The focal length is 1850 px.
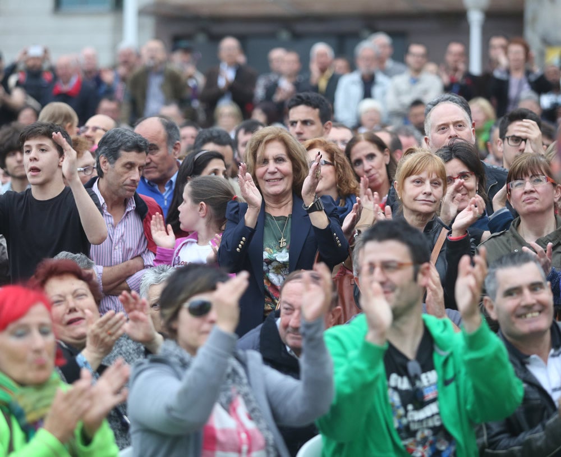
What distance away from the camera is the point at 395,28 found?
3650 cm

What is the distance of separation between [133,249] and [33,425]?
5.13 meters

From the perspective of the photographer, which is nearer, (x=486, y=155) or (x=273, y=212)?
(x=273, y=212)

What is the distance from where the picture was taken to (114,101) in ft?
71.8

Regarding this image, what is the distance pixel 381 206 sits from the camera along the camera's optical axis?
12.2 m

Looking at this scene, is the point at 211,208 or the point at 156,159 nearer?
the point at 211,208

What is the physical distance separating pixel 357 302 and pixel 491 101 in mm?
11094

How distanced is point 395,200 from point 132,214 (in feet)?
5.65

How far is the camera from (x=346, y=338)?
24.1ft

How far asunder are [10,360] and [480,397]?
1818 mm

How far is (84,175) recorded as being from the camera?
13898mm

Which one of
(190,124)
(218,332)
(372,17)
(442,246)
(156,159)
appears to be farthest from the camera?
(372,17)

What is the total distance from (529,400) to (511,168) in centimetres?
357

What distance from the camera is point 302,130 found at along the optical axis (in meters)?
14.7

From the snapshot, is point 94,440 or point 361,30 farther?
point 361,30

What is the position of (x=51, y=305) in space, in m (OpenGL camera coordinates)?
(-1.06, -0.36, -8.56)

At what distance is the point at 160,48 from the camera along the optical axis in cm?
2323

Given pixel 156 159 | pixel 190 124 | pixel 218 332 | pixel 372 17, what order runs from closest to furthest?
1. pixel 218 332
2. pixel 156 159
3. pixel 190 124
4. pixel 372 17

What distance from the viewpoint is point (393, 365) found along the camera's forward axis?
7348 mm

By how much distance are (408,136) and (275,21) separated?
69.8 feet

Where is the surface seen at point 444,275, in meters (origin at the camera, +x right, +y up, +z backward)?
(0.90, -0.26, -10.13)

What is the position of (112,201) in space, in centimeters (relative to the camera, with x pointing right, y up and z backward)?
(-110, 18, -1206)

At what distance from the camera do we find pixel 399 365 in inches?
289
